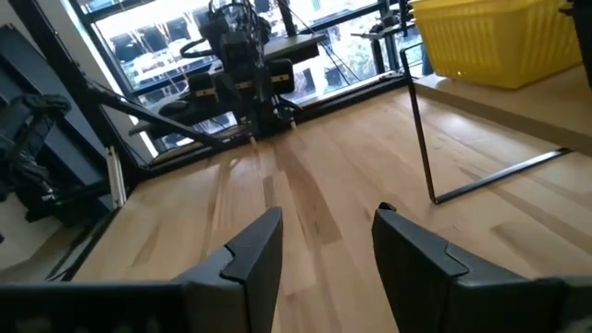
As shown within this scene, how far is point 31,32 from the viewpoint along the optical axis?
57.6 centimetres

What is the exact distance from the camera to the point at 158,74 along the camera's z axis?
332.7 centimetres

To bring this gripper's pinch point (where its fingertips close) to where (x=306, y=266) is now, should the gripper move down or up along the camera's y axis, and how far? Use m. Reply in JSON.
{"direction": "down", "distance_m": 0.092}

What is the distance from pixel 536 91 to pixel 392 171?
0.814 ft

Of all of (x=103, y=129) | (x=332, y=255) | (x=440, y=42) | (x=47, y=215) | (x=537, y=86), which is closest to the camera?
(x=537, y=86)

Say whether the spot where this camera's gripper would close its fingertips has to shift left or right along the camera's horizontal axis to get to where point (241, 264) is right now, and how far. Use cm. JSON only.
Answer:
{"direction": "left", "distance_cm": 2.3}

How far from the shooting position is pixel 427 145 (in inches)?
18.74

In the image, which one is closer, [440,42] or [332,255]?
[440,42]

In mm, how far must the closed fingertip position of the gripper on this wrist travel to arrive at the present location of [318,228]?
280

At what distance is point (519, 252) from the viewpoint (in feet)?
0.89

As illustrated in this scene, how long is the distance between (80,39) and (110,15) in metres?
0.45

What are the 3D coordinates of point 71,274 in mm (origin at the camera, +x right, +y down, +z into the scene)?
(-358, 167, 465)

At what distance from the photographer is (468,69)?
0.25m

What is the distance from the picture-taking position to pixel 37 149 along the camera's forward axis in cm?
76.0

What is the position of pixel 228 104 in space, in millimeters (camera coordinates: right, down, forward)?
(-139, -121, 574)

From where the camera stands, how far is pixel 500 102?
0.686 feet

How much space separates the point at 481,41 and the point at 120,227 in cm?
61.3

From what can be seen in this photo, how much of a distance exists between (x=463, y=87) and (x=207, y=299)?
0.895 feet

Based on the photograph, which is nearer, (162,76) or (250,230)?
(250,230)

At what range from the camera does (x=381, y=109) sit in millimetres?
665

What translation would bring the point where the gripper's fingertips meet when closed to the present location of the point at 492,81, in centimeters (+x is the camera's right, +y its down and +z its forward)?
(13.7, -8.4, 12.0)

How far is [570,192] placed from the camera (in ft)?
1.02

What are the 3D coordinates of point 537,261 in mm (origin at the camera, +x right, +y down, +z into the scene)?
(207, 82, 260)

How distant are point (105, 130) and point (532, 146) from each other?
0.81 meters

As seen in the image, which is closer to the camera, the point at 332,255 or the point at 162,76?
the point at 332,255

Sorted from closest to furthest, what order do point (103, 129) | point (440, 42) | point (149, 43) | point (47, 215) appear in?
point (440, 42) < point (103, 129) < point (47, 215) < point (149, 43)

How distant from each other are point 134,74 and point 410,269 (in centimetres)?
387.3
